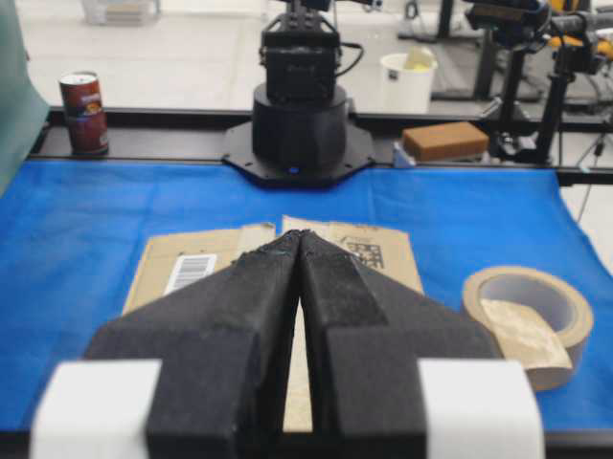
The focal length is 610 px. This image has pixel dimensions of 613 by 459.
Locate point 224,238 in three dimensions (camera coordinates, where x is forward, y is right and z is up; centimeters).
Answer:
(48.4, -5.6, -1.1)

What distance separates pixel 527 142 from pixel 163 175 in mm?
516

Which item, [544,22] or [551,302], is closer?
[551,302]

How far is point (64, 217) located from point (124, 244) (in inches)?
3.85

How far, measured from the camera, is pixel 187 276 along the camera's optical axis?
17.30 inches

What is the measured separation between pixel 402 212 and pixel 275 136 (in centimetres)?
18.8

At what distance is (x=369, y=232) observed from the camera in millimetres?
497

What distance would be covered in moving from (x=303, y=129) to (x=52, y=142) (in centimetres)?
39.4

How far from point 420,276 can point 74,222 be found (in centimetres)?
39.3

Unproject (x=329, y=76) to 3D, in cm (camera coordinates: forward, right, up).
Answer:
(75.0, 4.1, 18.3)

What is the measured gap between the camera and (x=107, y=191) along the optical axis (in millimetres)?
759

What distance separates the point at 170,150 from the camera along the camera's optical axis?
87.1 centimetres

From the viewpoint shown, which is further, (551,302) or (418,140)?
(418,140)

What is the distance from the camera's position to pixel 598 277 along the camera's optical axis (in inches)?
24.31

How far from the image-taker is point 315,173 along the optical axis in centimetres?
76.9

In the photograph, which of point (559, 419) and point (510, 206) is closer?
point (559, 419)

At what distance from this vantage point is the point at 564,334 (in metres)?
0.479

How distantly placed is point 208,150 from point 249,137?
6.2cm

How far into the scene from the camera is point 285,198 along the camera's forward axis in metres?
0.747

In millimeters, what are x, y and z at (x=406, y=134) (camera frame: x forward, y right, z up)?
(866, 158, 129)

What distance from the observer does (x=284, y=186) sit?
765 millimetres
